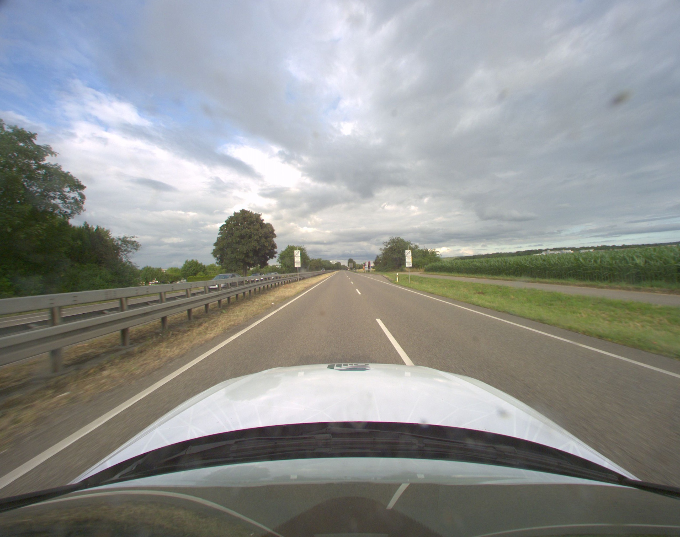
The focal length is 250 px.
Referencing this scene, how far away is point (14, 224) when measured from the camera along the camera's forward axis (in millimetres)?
13464

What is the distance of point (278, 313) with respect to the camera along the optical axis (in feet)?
29.0

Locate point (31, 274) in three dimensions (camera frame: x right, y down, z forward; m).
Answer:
(-19.37, 0.45, 15.75)

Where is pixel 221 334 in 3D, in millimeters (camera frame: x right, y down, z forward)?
(-2947, 1602, 6099)

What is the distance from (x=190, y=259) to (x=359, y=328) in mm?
84846

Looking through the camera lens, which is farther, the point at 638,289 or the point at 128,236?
the point at 128,236

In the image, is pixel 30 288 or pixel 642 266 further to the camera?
pixel 30 288

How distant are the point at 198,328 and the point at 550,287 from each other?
1788 cm

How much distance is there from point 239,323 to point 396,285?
16688mm

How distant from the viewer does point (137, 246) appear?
22.2 metres

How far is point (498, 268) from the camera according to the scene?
78.0 ft

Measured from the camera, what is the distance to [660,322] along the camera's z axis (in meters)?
7.05

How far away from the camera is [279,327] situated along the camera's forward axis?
267 inches

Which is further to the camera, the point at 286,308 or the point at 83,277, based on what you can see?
the point at 83,277

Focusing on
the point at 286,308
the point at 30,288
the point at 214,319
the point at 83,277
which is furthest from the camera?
the point at 83,277

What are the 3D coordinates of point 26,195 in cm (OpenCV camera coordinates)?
(-1713, -379, 1369)

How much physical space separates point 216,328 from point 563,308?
11862 mm

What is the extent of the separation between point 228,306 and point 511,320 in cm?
1048

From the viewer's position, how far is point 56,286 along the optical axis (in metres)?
16.6

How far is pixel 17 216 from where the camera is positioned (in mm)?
13302

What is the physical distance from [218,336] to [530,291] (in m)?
14.9

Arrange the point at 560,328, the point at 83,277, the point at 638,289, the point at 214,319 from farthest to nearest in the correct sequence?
1. the point at 83,277
2. the point at 638,289
3. the point at 214,319
4. the point at 560,328

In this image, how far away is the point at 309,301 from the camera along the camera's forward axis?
1228 cm
